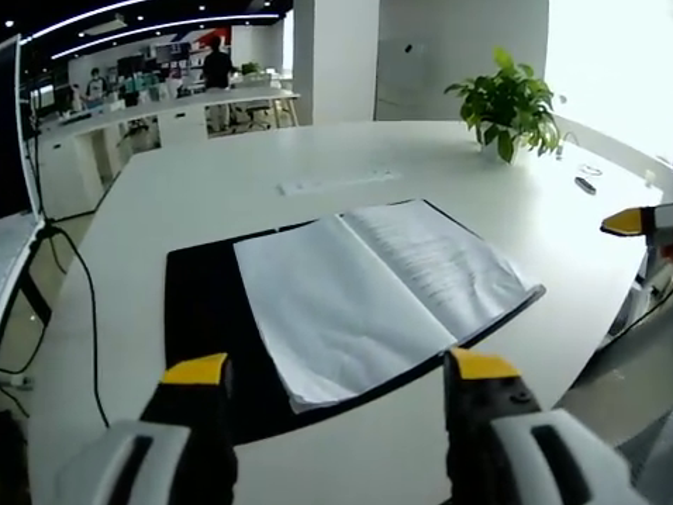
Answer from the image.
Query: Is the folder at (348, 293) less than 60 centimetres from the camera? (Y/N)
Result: Y
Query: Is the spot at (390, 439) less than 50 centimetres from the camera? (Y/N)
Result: Y
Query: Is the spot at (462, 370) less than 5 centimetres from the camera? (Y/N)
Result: N
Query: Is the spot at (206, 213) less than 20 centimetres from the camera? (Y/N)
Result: N
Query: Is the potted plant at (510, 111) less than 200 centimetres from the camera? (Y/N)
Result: Y
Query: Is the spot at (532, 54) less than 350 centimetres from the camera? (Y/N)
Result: Y
